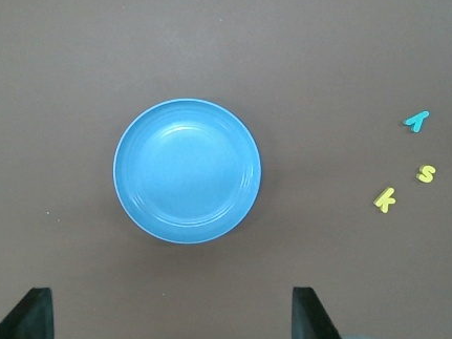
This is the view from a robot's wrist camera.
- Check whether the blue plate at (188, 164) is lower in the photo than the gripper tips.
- No.
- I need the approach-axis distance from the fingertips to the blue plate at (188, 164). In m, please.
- 0.398 m.
